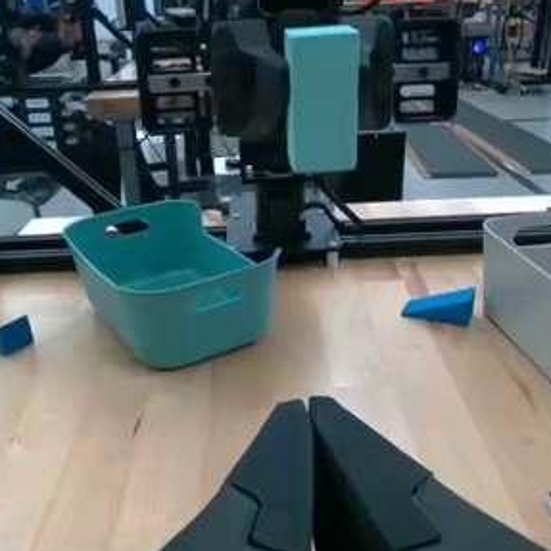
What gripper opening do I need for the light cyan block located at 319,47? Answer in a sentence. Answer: The width across the light cyan block located at 319,47 works out to 3.0 centimeters.
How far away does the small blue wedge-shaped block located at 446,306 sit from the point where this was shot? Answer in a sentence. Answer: The small blue wedge-shaped block located at 446,306 appears at a camera distance of 55.6 centimeters.
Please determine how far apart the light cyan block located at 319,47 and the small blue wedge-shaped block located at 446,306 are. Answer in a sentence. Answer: As the crow flies, the light cyan block located at 319,47 to the small blue wedge-shaped block located at 446,306 is 34.0 centimeters.
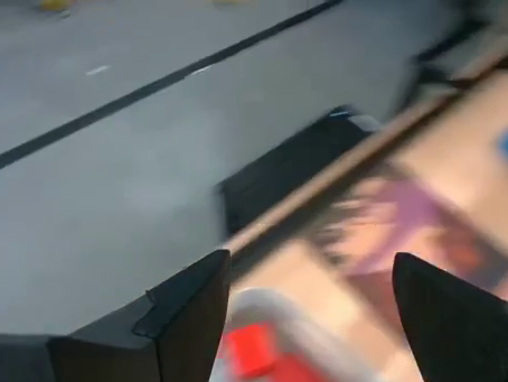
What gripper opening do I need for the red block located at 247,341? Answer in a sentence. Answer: The width across the red block located at 247,341 works out to 3.5 centimeters.
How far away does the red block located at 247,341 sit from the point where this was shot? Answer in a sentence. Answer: The red block located at 247,341 appears at a camera distance of 27.0 centimeters.
